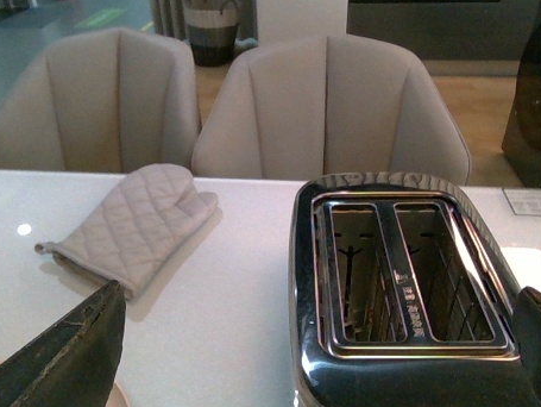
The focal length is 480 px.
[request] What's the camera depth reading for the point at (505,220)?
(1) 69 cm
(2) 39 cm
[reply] (1)
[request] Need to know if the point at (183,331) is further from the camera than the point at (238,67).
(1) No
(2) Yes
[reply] (1)
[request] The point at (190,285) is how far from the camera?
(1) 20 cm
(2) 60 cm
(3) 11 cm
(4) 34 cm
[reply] (2)
